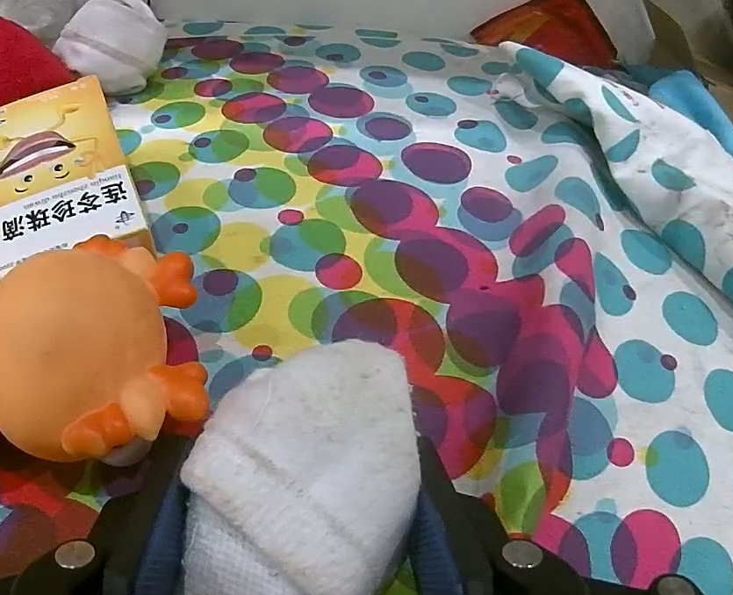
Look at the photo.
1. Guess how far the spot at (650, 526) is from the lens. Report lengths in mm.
120
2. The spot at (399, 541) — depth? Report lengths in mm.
92
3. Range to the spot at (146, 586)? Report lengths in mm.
68
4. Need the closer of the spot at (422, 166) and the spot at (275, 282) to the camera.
spot at (275, 282)
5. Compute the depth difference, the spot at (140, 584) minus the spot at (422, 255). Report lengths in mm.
-109
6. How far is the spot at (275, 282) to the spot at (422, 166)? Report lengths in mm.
83
